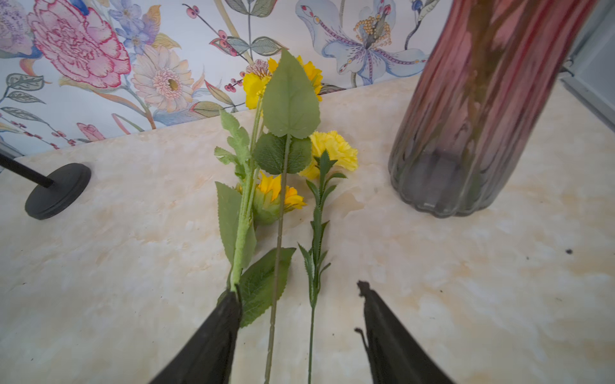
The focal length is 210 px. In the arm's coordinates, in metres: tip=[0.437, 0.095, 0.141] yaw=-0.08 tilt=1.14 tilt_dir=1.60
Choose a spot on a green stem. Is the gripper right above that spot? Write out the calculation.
Green stem: pixel (287, 148)
Spot straight below the gripper: (334, 335)
Offset right in the image ≈ -0.034 m
Offset up in the image ≈ 0.170 m
Image right, in the arm's axes = (cos(yaw), sin(yaw)) = (cos(-0.08), sin(-0.08)) = (0.997, -0.080)
Image up, in the arm's axes = (-sin(yaw), cos(yaw)) = (0.080, 0.997)
Move = offset right * image right + offset up * image up = -0.034 * (0.997, -0.080) + 0.170 * (0.080, 0.997) = (-0.020, 0.172) m
Goal = tip + move = (0.437, 0.095) + (-0.020, 0.172) = (0.417, 0.267) m
Distance to move = sqrt((-0.020)^2 + 0.172^2) = 0.173 m
Lined up (within 0.02 m)? 0.173 >= 0.02, so no
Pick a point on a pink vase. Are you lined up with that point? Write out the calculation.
Pink vase: pixel (485, 84)
Spot straight below the gripper: (334, 335)
Offset right in the image ≈ 0.123 m
Offset up in the image ≈ 0.114 m
Image right, in the arm's axes = (cos(yaw), sin(yaw)) = (cos(-0.08), sin(-0.08)) = (0.997, -0.080)
Image up, in the arm's axes = (-sin(yaw), cos(yaw)) = (0.080, 0.997)
Move = offset right * image right + offset up * image up = 0.123 * (0.997, -0.080) + 0.114 * (0.080, 0.997) = (0.132, 0.104) m
Goal = tip + move = (0.437, 0.095) + (0.132, 0.104) = (0.569, 0.199) m
Distance to move = sqrt(0.132^2 + 0.104^2) = 0.168 m
Lined up (within 0.02 m)? 0.168 >= 0.02, so no
